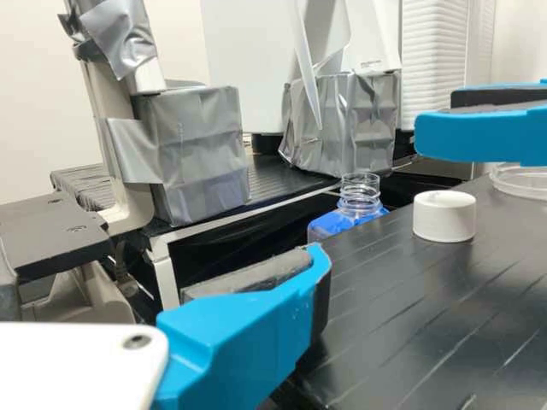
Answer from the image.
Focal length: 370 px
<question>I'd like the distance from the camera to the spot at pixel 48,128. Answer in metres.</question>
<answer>0.812 metres</answer>
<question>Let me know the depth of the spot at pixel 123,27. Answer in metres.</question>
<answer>0.260 metres</answer>
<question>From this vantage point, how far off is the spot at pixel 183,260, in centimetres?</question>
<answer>37.4 centimetres</answer>
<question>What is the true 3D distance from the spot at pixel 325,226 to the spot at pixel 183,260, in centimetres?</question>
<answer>14.6 centimetres</answer>
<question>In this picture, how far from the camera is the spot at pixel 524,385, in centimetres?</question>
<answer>13.0 centimetres</answer>
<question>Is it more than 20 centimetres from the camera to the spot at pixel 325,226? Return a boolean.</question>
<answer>True</answer>
